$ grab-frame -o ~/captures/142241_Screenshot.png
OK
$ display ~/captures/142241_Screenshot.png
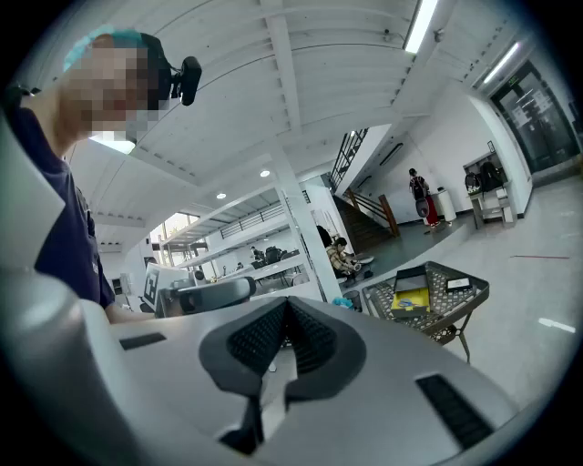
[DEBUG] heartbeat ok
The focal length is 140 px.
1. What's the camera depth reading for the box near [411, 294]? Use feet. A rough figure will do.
Roughly 2 feet.
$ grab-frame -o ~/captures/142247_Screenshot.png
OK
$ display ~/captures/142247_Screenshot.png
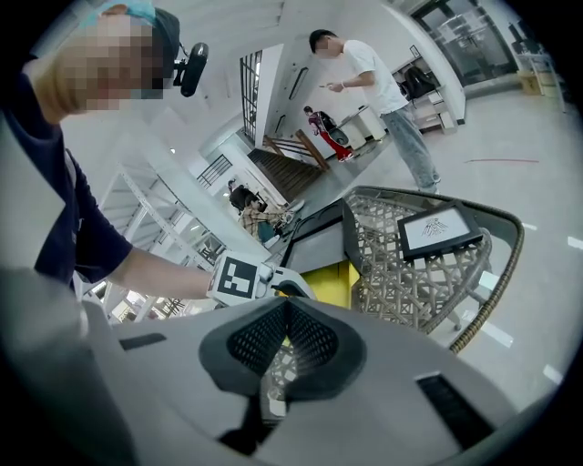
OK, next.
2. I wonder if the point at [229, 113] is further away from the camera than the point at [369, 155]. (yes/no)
Yes.
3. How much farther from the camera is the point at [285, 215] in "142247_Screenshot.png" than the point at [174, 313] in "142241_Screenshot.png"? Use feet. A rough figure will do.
7 feet.
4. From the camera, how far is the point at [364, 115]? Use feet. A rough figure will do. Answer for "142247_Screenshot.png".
Roughly 7 feet.
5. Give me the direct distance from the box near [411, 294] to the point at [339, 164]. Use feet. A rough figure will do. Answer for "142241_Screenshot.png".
Roughly 20 feet.
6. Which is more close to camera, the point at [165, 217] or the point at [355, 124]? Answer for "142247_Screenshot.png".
The point at [165, 217].
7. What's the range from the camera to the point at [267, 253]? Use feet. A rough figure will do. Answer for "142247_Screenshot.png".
Roughly 5 feet.
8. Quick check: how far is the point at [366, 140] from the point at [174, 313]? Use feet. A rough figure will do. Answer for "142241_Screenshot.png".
Roughly 14 feet.
